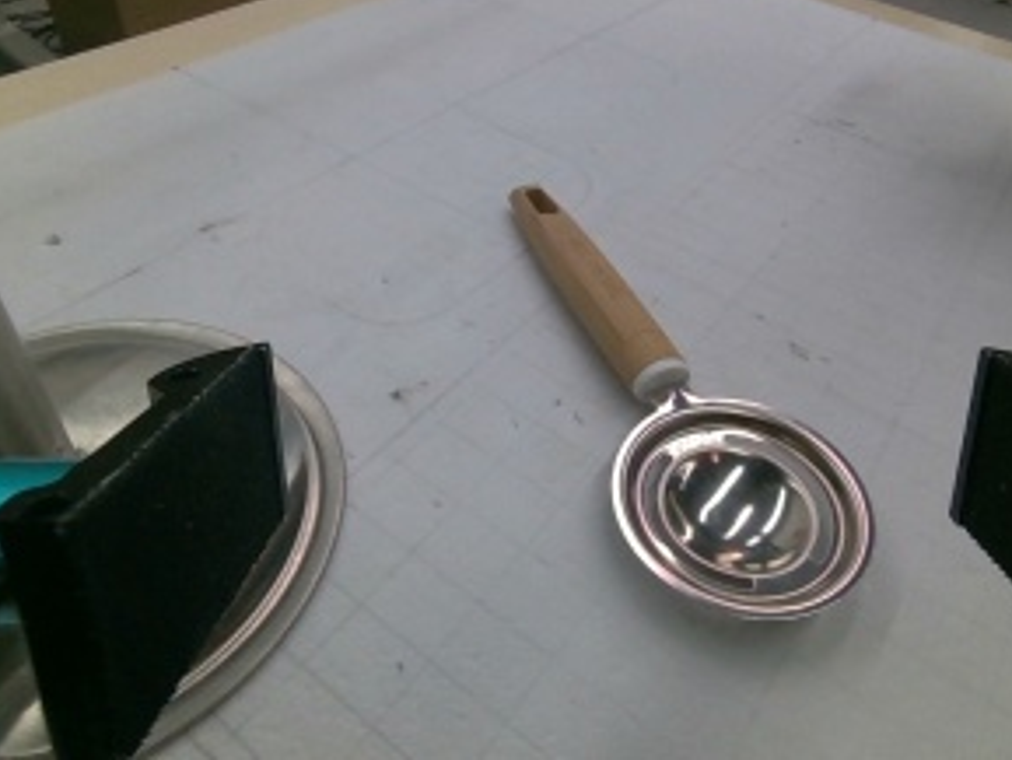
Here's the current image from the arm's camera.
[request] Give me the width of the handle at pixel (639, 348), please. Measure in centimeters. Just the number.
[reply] 2.0
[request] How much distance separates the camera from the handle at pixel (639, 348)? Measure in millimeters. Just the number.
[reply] 246
